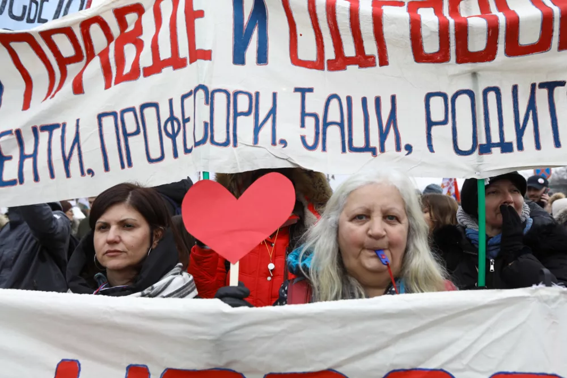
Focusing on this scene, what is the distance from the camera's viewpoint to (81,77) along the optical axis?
2363 millimetres

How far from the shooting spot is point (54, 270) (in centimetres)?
317

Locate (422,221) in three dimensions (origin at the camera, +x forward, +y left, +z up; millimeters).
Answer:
(1931, -515, -119)

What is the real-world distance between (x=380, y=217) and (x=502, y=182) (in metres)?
1.04

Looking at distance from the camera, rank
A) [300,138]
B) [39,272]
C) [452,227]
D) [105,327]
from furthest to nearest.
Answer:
[39,272] → [452,227] → [300,138] → [105,327]

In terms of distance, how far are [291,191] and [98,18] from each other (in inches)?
54.8

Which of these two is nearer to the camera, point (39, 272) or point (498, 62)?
point (498, 62)

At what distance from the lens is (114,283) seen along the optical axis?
7.13 feet

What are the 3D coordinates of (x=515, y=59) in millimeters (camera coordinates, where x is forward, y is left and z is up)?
(2096, -932, 521)

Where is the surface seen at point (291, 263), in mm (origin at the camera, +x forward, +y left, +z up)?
(1929, -30, -274)

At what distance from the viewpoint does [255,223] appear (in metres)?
1.62

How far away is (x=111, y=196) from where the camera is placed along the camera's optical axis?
2.21m

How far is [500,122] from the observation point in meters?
2.08

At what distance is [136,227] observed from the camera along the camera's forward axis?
2.19m

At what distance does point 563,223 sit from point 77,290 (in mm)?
2703

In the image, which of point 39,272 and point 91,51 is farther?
point 39,272

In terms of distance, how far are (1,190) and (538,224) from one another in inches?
97.0

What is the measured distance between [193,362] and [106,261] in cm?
76

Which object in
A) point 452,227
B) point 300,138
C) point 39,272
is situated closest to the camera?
point 300,138

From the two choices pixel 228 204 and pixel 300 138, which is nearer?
pixel 228 204

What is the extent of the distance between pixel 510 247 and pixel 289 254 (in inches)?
41.3

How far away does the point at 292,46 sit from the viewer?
2.19m

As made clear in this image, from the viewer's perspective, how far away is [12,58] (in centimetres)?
243
